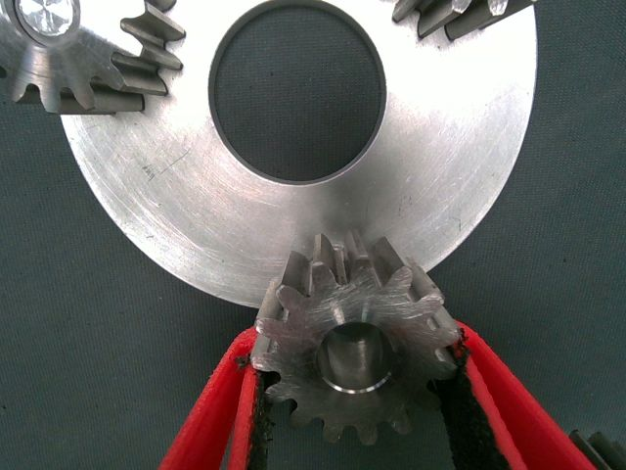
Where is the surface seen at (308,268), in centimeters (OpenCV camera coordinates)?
(-0.2, 0.9, 8.7)

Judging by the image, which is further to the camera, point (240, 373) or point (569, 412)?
point (569, 412)

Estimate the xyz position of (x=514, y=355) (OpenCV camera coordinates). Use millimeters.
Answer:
(77, 50, 147)

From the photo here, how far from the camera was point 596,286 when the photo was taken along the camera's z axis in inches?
5.49

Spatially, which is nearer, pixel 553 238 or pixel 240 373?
pixel 240 373

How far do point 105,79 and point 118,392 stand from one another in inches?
4.69

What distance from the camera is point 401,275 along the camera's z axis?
7.0 cm

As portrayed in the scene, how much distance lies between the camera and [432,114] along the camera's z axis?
0.111 metres

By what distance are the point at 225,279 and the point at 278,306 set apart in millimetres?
55

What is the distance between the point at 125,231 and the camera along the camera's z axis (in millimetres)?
118

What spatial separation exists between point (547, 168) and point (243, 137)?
101 millimetres

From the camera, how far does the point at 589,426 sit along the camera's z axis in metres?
0.157

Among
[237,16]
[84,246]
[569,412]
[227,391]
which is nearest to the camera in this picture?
[227,391]

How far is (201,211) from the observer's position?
117mm

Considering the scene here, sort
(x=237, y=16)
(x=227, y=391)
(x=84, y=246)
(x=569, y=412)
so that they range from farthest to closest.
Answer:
(x=569, y=412)
(x=84, y=246)
(x=237, y=16)
(x=227, y=391)

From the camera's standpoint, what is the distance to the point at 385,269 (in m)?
0.074

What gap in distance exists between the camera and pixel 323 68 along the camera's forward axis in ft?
0.368

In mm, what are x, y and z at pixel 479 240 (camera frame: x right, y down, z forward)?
(56, 4, 131)

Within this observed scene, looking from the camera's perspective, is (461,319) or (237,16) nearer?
(237,16)

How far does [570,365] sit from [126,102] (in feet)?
0.599

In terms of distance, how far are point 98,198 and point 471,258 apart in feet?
0.411

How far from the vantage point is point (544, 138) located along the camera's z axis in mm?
121

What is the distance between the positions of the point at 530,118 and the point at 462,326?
0.252 feet
